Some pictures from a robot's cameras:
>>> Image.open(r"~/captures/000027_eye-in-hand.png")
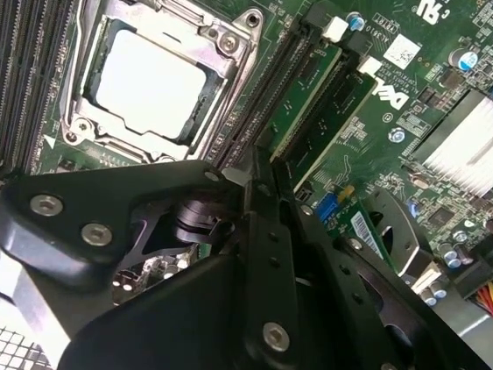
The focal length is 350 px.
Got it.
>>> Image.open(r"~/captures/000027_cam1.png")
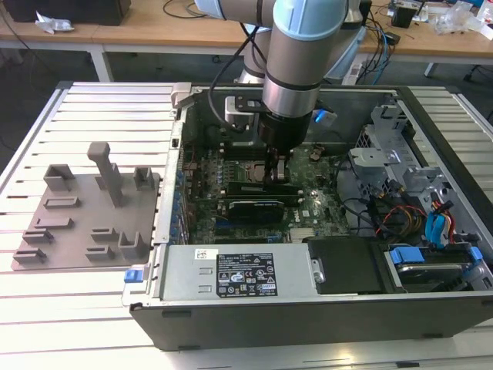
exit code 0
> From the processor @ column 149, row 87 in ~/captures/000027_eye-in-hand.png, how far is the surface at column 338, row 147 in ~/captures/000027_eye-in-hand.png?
10.1 centimetres
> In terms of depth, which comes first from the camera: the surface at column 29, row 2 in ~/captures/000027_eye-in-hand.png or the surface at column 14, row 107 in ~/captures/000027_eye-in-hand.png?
the surface at column 29, row 2 in ~/captures/000027_eye-in-hand.png
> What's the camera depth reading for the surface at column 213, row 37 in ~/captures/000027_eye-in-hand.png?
15.1 centimetres
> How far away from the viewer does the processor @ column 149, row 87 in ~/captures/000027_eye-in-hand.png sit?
16.0 centimetres
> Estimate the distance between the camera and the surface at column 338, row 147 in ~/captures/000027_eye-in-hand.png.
18.6 centimetres
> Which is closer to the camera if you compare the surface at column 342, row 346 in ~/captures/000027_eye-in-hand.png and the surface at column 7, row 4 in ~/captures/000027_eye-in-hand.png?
the surface at column 342, row 346 in ~/captures/000027_eye-in-hand.png
